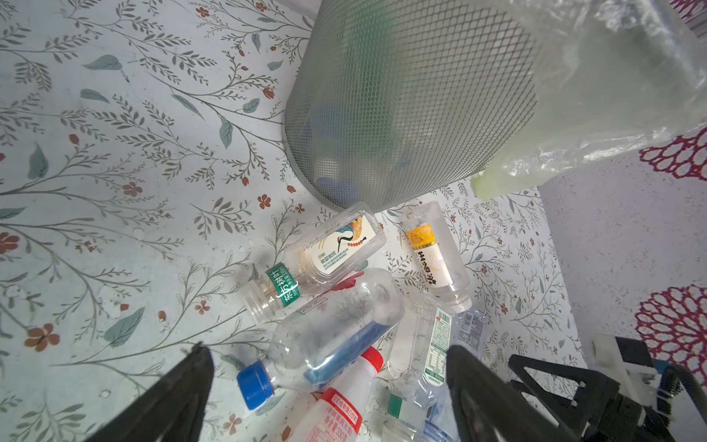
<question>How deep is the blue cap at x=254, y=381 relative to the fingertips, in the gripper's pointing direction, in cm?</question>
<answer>6.9 cm</answer>
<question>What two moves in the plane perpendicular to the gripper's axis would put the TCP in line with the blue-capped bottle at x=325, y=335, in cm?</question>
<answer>0.5 cm to the left and 10.2 cm down</answer>
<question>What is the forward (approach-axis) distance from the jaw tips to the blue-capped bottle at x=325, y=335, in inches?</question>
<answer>3.8 in</answer>
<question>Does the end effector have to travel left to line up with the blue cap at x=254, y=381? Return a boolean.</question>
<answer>true</answer>
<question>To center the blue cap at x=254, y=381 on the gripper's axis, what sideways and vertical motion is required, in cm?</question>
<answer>6.4 cm to the left and 12.0 cm down</answer>
